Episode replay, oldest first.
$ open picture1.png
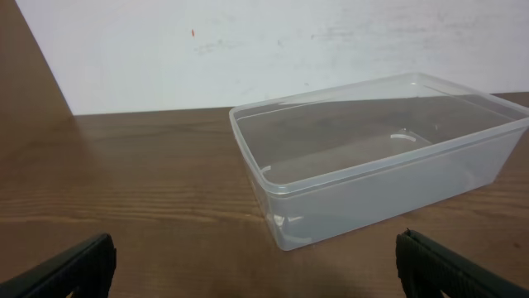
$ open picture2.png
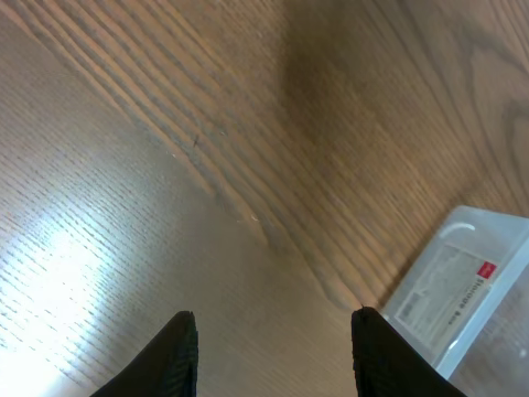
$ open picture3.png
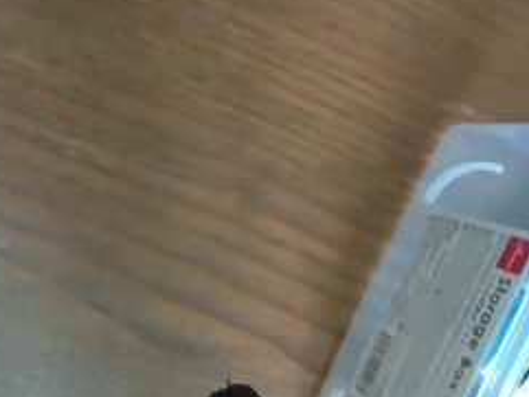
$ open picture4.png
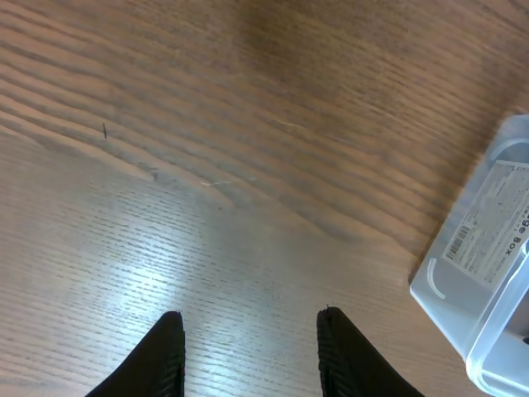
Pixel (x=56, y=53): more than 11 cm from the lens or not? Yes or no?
yes
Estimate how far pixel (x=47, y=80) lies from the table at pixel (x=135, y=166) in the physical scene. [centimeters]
7.8 cm
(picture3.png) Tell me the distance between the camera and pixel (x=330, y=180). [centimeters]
31.6 cm
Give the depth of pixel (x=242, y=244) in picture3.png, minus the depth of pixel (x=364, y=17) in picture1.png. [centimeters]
-20.3 cm
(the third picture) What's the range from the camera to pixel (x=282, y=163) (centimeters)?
30.5 cm
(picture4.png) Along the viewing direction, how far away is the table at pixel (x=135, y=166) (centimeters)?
25.4 cm
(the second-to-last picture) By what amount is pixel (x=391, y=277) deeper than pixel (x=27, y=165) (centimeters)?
5.9 cm
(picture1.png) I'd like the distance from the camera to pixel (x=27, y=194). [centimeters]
40.7 cm
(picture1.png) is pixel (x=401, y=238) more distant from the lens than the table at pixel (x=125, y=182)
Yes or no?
no
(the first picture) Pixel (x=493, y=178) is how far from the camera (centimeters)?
32.8 cm
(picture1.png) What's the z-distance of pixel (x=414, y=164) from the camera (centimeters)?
25.6 cm
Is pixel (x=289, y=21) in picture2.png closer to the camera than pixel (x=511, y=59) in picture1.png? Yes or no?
yes
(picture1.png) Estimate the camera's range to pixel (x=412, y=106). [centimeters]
43.6 cm
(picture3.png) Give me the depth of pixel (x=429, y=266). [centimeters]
30.0 cm
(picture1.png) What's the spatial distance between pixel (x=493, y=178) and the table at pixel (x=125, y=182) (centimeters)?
50.5 cm
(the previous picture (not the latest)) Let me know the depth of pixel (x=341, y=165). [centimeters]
31.7 cm
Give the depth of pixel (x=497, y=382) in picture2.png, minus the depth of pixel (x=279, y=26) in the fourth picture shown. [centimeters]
14.4 cm
